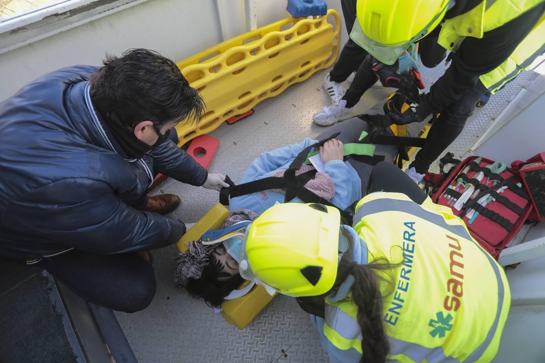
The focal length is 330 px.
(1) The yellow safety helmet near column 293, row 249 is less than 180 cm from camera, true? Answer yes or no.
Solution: Yes
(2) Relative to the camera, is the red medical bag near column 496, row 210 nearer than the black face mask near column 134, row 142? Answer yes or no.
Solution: No
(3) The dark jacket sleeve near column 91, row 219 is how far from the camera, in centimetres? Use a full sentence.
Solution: From the lens, the dark jacket sleeve near column 91, row 219 is about 96.9 cm away.
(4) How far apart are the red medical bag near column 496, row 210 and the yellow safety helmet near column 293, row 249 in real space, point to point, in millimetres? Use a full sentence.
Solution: The red medical bag near column 496, row 210 and the yellow safety helmet near column 293, row 249 sit about 1081 mm from each other.
